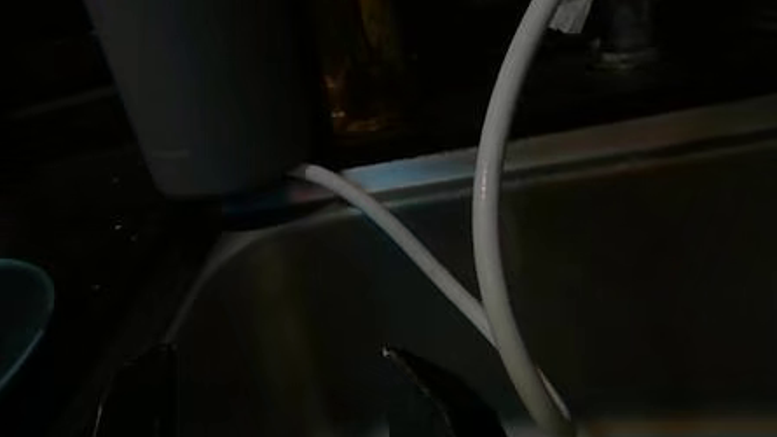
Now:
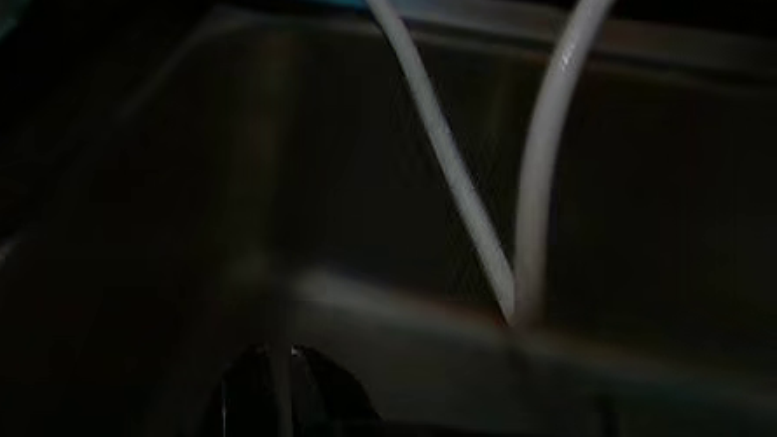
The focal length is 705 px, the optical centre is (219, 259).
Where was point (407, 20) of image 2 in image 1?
[377, 194]
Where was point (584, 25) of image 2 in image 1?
[484, 178]
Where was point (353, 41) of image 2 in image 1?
[337, 225]
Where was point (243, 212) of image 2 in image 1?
[298, 396]
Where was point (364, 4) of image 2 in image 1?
[335, 194]
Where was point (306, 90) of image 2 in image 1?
[314, 278]
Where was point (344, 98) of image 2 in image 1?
[350, 274]
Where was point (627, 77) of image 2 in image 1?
[587, 178]
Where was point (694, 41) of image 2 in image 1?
[633, 129]
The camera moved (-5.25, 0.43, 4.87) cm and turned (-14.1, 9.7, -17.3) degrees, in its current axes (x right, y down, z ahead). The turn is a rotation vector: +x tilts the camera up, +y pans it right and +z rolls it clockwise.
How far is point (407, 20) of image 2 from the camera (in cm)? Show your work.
In image 1: (377, 194)
Lens distortion: small
Without the rotation = (377, 194) rotated by (14.1, -9.7, 17.3) degrees = (300, 52)
Parallax in x = 300 - 407 = -107 px
Pixels from centre = 300 - 219 = 81 px
Depth = (focal length * move right - pixels from centre * move ahead) / parallax = (705 * (-5.25) - 81 * 4.87) / (-107) = (-3701.25 - 394.47) / (-107) = -4095.72 / (-107) = 38.3 cm
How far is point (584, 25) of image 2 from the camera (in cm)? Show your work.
In image 1: (484, 178)
Lens distortion: small
Without the rotation = (484, 178) rotated by (14.1, -9.7, 17.3) degrees = (402, 71)
Parallax in x = 402 - 584 = -182 px
Pixels from centre = 402 - 219 = 183 px
Depth = (focal length * move right - pixels from centre * move ahead) / parallax = (705 * (-5.25) - 183 * 4.87) / (-182) = (-3701.25 - 891.21) / (-182) = -4592.46 / (-182) = 25.2 cm
